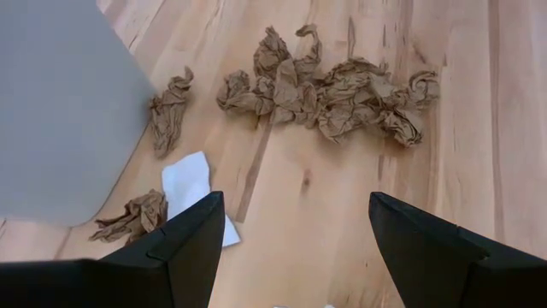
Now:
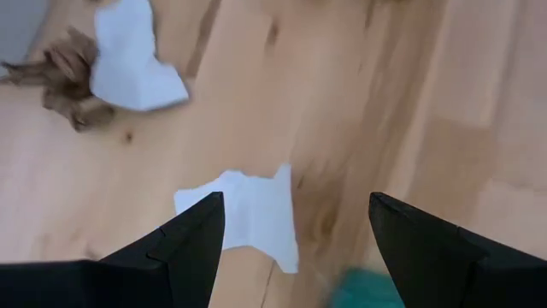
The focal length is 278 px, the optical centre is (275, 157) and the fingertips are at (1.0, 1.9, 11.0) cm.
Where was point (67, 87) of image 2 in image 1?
[142, 233]
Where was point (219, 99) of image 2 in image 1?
[264, 240]
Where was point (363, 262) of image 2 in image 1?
out of view
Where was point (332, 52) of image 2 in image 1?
[354, 199]
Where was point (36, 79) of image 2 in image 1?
[121, 232]
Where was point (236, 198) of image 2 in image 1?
out of view
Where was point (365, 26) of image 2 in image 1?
[378, 178]
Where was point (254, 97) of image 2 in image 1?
[293, 239]
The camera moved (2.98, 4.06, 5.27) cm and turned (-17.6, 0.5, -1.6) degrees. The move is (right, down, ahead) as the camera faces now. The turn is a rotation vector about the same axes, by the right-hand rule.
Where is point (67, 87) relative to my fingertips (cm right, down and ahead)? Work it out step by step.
Same point in image 1: (142, 233)
Lens distortion: small
Corrected for the turn = (142, 233) rotated by (17.6, -0.5, 1.6) degrees = (143, 142)
Parallax in x = 143 − 67 = 76 px
Pixels from centre = 143 − 275 = -132 px
Depth = (focal length × move right − pixels from centre × move ahead) / parallax = (278 × 2.98 − (-132) × 5.27) / 76 = (828.44 − (-695.64)) / 76 = 1524.08 / 76 = 20.1 cm
Right of the camera ≈ -15.3 cm
Down from the camera ≈ -5.1 cm
From the fingertips = (right, down, depth) − fingertips = (-15.3, -5.1, 20.1) − (1.0, 1.9, 11.0) = (-16.3, -7.0, 9.1) cm
If I closed now, would that point be between the fingertips? no
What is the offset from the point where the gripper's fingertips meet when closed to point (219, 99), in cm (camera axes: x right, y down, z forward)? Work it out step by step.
Same point in image 1: (264, 240)
Lens distortion: small
Corrected for the turn = (264, 240) rotated by (17.6, -0.5, 1.6) degrees = (261, 152)
Parallax in y = 152 − 99 = 53 px
Pixels from centre = 152 − 157 = -5 px
Depth = (focal length × move down − pixels from centre × move ahead) / parallax = (278 × 4.06 − (-5) × 5.27) / 53 = (1128.68 − (-26.35)) / 53 = 1155.03 / 53 = 21.8 cm
Right of the camera = (x − centre x) × depth / focal length = (219 − 275) × 21.8 / 278 = -4.4 cm
Down from the camera = (y − centre y) × depth / focal length = (99 − 157) × 21.8 / 278 = -4.5 cm
From the fingertips = (right, down, depth) − fingertips = (-4.4, -4.5, 21.8) − (1.0, 1.9, 11.0) = (-5.4, -6.4, 10.8) cm
If I closed now, would that point be between the fingertips? no
